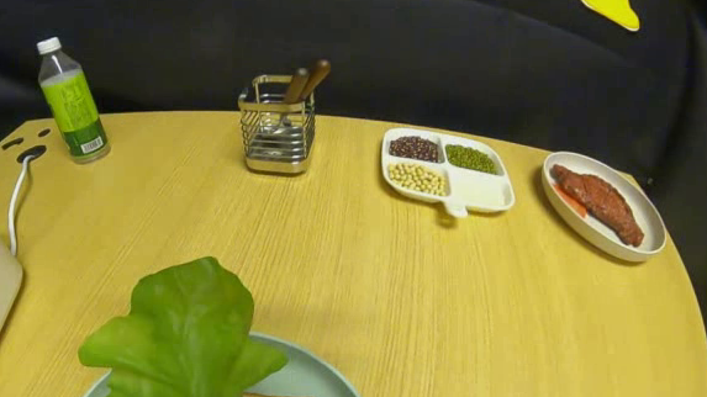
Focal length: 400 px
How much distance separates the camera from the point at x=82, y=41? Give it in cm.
53.6 centimetres

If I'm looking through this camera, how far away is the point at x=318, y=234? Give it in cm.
39.2 centimetres

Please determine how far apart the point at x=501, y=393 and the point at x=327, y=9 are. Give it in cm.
56.8 centimetres

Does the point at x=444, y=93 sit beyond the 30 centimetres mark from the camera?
Yes

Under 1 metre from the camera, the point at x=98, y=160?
Yes

